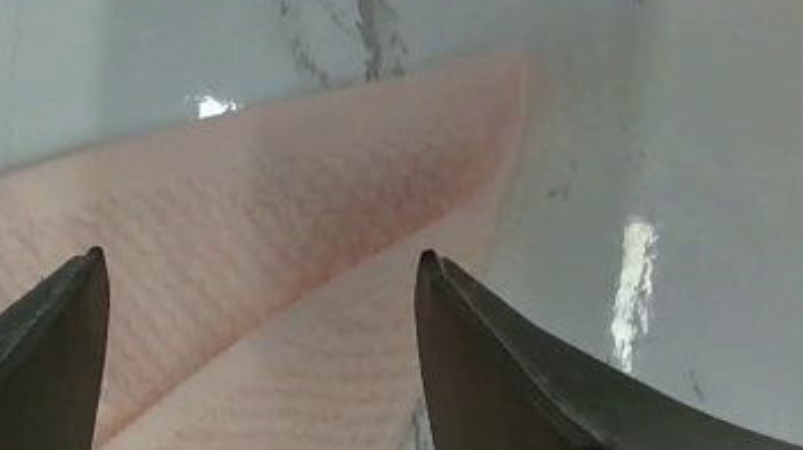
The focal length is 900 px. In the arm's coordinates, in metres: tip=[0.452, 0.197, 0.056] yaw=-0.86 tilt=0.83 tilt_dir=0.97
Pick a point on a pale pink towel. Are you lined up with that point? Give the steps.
Pale pink towel: at (261, 231)
Going straight down, the gripper lands at: (311, 241)
Error right in the picture ≈ -0.010 m
Error up in the picture ≈ 0.002 m
Picture right, in the arm's axes = (cos(yaw), sin(yaw)) = (cos(-0.86), sin(-0.86)) = (0.652, -0.758)
Picture up, in the arm's axes = (-sin(yaw), cos(yaw)) = (0.758, 0.652)
Move = error right · picture right + error up · picture up = -0.010 · (0.652, -0.758) + 0.002 · (0.758, 0.652) = (-0.005, 0.009) m
New position = tip + move = (0.452, 0.197) + (-0.005, 0.009) = (0.447, 0.206) m
Length of the move = √((-0.005)² + 0.009²) = 0.010 m
Lined up (within 0.02 m)? 0.010 < 0.02, so yes
